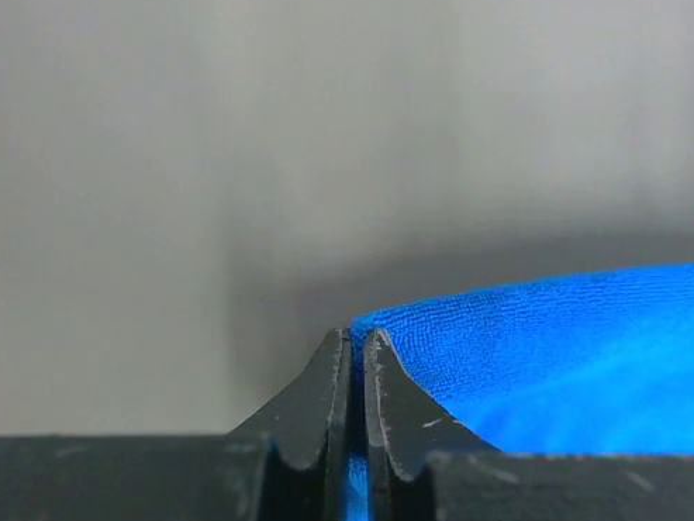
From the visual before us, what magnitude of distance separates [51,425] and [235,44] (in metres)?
0.123

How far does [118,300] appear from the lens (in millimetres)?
157

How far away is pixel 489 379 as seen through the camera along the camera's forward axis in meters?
0.178

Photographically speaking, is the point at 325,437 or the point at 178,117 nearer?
the point at 325,437

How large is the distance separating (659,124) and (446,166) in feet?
0.397

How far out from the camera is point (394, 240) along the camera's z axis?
0.193 m

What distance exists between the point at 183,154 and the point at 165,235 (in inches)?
0.98

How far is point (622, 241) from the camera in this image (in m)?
0.241

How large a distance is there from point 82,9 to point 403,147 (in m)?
0.106

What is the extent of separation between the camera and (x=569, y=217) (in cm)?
22.8

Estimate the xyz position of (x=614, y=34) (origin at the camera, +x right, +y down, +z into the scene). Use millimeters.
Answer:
(117, -99, 239)

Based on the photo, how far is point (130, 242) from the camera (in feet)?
0.518

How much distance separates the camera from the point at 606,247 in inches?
9.31

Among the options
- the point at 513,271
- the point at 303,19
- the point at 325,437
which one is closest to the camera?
the point at 325,437

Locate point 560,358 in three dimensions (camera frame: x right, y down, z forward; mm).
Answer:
(74, 34, 187)

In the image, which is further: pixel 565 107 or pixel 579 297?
pixel 565 107

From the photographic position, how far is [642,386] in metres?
0.213

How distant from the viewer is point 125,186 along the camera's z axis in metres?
0.158

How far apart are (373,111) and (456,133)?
0.114 feet

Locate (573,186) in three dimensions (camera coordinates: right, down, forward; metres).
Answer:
(0.095, -0.031, 0.229)

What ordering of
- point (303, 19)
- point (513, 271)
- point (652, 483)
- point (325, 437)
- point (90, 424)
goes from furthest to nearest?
point (513, 271) > point (303, 19) > point (90, 424) > point (325, 437) > point (652, 483)

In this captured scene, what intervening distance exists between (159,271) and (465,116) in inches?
4.83

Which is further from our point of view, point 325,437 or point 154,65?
point 154,65
